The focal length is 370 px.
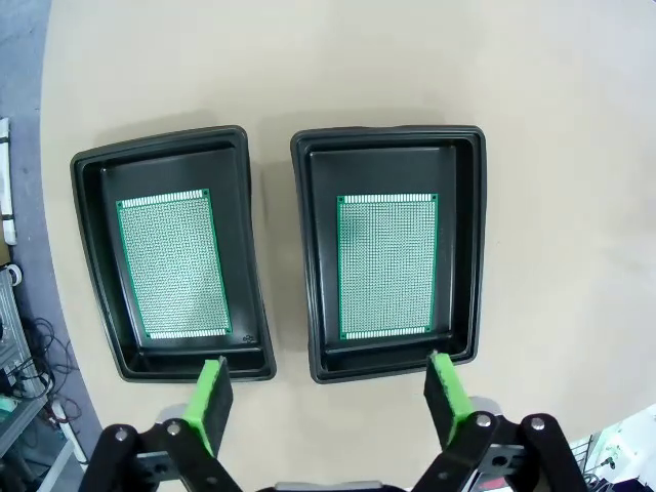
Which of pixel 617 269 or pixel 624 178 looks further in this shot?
pixel 617 269

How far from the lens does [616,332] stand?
343 mm

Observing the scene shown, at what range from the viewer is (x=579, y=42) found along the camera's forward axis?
0.838ft

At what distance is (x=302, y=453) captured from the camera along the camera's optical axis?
33.5 centimetres

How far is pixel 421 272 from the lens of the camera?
0.30 meters

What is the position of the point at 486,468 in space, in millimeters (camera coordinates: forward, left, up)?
(85, -45, -62)

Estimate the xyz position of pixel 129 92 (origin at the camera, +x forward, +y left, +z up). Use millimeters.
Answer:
(239, 154, 123)

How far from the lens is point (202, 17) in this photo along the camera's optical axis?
9.07 inches

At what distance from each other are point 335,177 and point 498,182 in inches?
5.42

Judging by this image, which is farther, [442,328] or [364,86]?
[442,328]

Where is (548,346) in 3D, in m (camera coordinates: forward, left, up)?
(0.333, -0.232, -0.101)

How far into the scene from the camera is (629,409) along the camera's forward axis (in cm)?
39.0

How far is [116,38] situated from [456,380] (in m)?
0.32

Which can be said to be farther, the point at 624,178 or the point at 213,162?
the point at 624,178

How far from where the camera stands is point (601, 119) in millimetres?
276

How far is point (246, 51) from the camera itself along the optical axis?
0.24 meters

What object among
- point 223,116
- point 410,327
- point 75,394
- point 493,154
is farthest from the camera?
point 75,394

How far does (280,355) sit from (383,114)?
212 millimetres

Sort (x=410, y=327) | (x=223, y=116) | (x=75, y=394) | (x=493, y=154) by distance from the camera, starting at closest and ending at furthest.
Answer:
1. (x=223, y=116)
2. (x=493, y=154)
3. (x=410, y=327)
4. (x=75, y=394)

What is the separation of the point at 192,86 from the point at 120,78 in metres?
0.06

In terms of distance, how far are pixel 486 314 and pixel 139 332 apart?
0.31 metres

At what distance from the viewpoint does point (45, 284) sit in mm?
1143
